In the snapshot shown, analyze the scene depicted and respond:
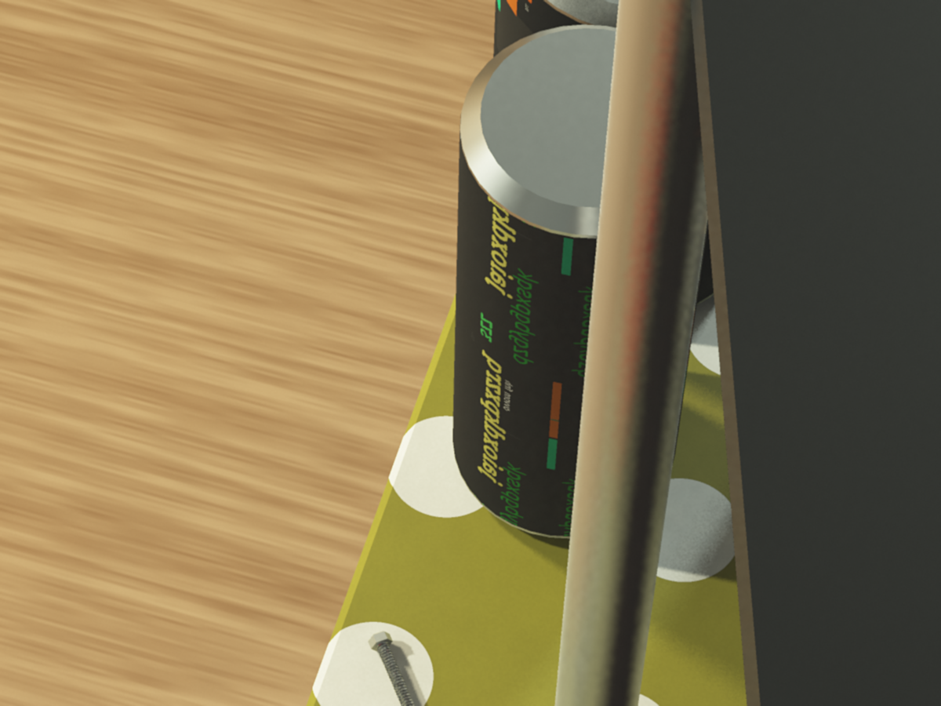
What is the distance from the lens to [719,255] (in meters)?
0.411

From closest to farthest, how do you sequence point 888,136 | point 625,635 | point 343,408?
point 888,136, point 625,635, point 343,408

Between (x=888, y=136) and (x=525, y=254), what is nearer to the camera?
(x=888, y=136)

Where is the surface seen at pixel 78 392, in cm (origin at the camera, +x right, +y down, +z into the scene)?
(-18.8, 1.9, 150.2)

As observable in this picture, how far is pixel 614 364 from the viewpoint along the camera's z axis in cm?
53.4

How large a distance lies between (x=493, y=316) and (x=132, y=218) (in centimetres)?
90.8

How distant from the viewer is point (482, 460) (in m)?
0.720

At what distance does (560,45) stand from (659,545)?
113 millimetres

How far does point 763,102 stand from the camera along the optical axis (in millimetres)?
420

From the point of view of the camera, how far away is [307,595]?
144.7cm

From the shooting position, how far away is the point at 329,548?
146.0 centimetres

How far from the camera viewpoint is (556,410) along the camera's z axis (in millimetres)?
685

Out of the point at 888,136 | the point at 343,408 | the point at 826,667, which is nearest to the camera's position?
the point at 826,667

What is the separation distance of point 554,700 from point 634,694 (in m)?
0.070

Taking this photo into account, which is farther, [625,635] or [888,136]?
[625,635]

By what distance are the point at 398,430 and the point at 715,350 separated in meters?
0.735

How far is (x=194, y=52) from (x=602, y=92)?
0.990 m

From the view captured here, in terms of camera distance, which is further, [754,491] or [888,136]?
[888,136]

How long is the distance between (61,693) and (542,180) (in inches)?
32.92

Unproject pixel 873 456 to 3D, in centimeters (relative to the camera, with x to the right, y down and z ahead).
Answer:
(5.0, 1.3, 39.1)

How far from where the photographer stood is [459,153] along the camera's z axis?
64.4cm

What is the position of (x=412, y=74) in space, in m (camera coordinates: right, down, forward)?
(-0.030, -0.142, 1.606)

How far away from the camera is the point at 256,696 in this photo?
4.656ft
